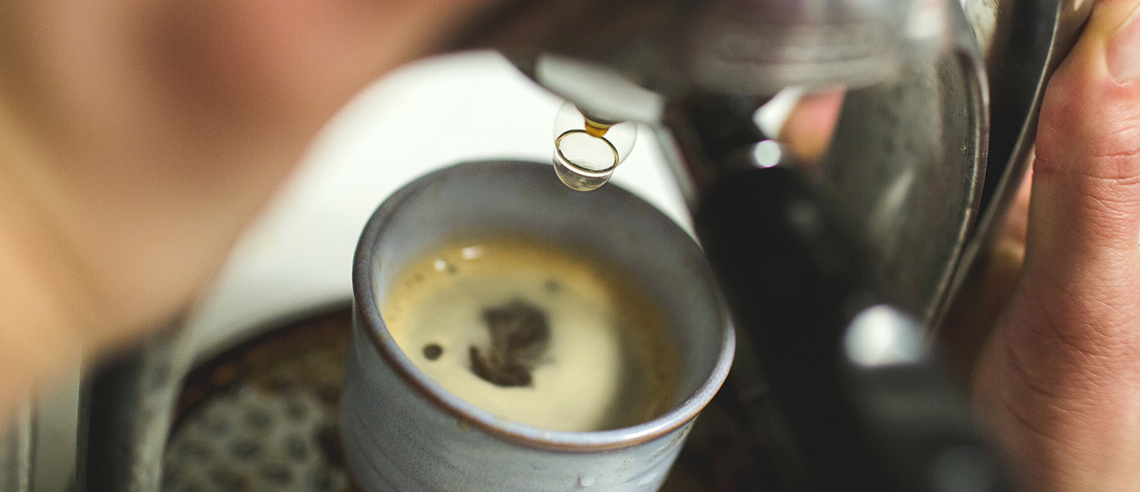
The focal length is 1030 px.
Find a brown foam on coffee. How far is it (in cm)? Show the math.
Pixel: (512, 343)
Endpoints: (389, 287), (676, 379)
Apparent size = √((676 − 389)² + (379 − 287)²) = 301 px
Real size ≈ 6.2 cm
Depth = focal length × real size ÷ apparent size = 1030 × 6.2 ÷ 301 = 21.2 cm
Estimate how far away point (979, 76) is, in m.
0.177
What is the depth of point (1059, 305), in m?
0.211
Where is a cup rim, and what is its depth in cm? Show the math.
Pixel: (472, 410)
Endpoints: (352, 266), (677, 427)
Apparent size = √((677 − 352)² + (427 − 266)²) = 363 px
Real size ≈ 5.9 cm
Depth = focal length × real size ÷ apparent size = 1030 × 5.9 ÷ 363 = 16.7 cm
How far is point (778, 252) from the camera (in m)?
0.244
